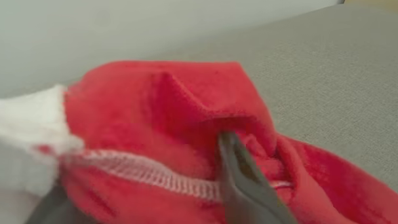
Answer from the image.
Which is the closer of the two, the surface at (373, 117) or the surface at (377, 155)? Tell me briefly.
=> The surface at (377, 155) is nearer the lens.
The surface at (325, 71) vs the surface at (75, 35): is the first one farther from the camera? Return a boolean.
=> false
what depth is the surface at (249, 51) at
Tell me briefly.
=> Estimated at 38.4 cm.
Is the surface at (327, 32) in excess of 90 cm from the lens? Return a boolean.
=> false
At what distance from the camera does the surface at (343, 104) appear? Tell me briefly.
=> Looks like 31.2 cm.
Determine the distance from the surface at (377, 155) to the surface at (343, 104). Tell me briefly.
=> Approximately 6.6 cm.
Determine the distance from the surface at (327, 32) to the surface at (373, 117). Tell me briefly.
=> Around 18.7 cm.
